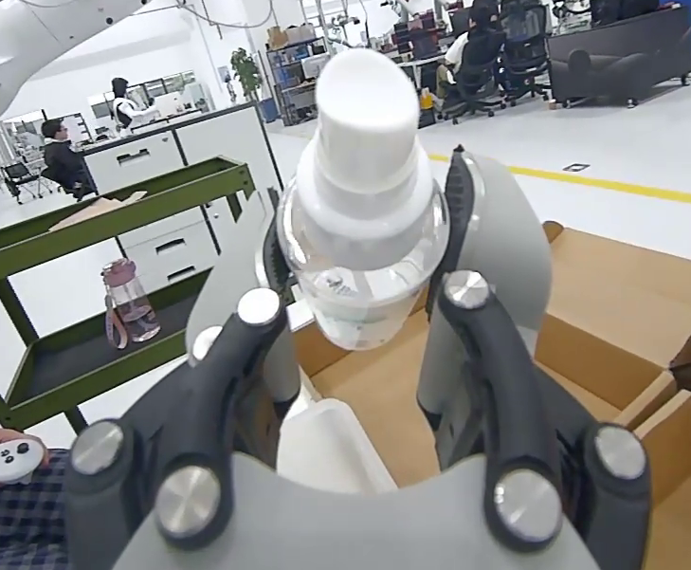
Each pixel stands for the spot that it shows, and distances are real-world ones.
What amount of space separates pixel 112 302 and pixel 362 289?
1258mm

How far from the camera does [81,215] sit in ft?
3.58

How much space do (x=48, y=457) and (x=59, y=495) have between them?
5.9 centimetres

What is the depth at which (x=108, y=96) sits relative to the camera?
5992mm

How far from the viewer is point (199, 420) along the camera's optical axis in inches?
2.93

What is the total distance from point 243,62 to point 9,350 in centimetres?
466.1

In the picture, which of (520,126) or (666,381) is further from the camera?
(520,126)

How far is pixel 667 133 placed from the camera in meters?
2.57

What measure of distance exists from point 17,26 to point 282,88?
19.285ft

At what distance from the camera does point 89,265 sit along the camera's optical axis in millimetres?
3614

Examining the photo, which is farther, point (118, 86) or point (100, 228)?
point (118, 86)

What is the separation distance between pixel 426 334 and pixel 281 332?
0.49 meters

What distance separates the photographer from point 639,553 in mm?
63

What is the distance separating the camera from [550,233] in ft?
2.21

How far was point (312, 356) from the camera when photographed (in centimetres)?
56.8

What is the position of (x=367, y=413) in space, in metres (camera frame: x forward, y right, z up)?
(0.497, 0.020, -0.130)

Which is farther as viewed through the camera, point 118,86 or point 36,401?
point 118,86

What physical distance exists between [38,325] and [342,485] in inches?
118.10

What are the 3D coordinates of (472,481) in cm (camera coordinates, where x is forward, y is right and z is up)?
(6.7, 1.7, -2.7)

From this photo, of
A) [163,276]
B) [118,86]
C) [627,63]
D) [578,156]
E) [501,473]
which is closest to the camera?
[501,473]

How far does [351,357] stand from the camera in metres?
0.58

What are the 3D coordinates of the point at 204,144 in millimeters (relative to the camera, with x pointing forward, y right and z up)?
(1927, -629, 598)

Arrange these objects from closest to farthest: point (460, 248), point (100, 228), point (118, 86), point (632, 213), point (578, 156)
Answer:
1. point (460, 248)
2. point (100, 228)
3. point (632, 213)
4. point (578, 156)
5. point (118, 86)
